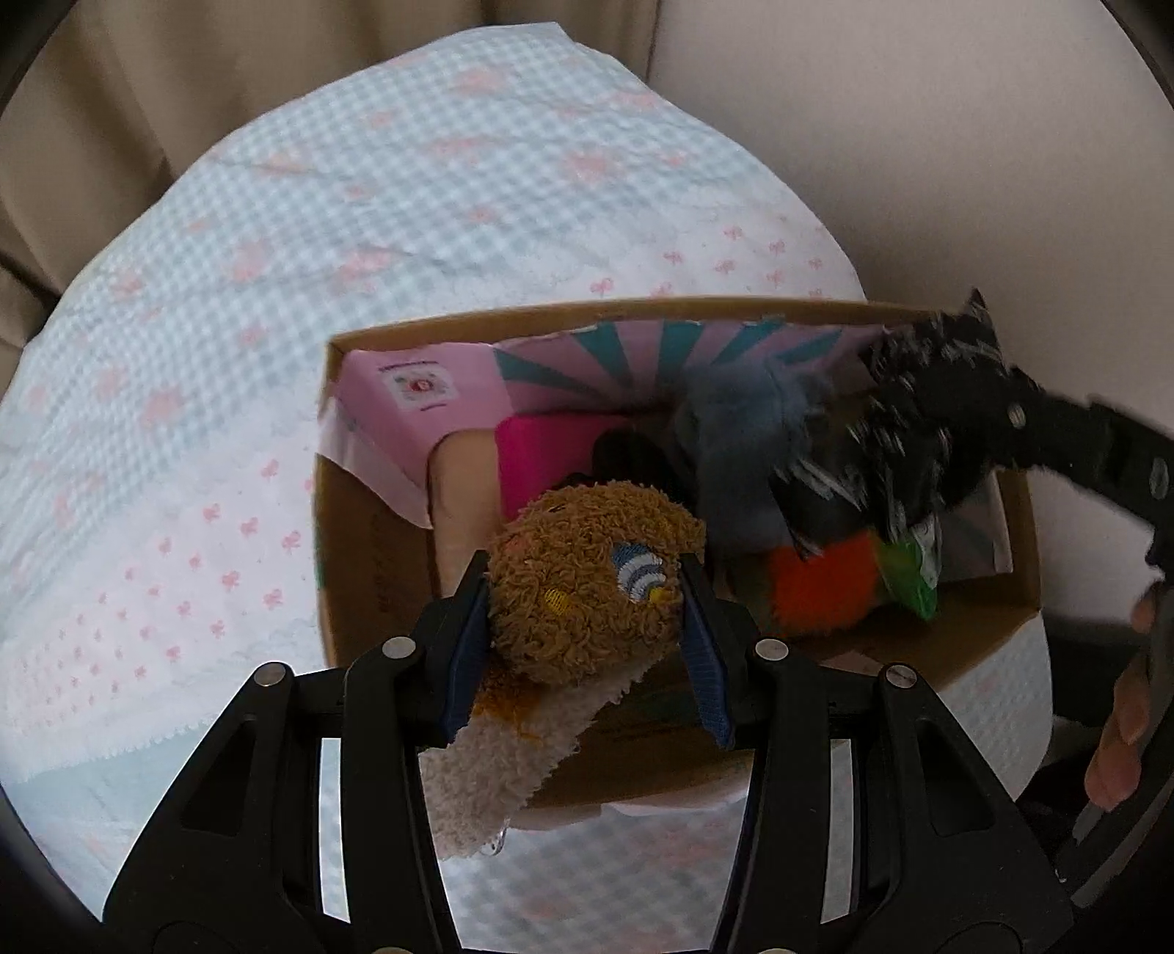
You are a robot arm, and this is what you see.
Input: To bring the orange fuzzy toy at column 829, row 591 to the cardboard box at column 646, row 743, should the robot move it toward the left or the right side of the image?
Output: left
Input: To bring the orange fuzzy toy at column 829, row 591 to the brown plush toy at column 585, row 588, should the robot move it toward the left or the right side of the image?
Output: left
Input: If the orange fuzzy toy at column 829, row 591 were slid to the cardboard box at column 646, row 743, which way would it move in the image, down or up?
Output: down
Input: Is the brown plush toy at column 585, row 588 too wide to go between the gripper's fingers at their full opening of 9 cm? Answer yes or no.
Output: no
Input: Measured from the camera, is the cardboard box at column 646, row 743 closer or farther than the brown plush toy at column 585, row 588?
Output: farther
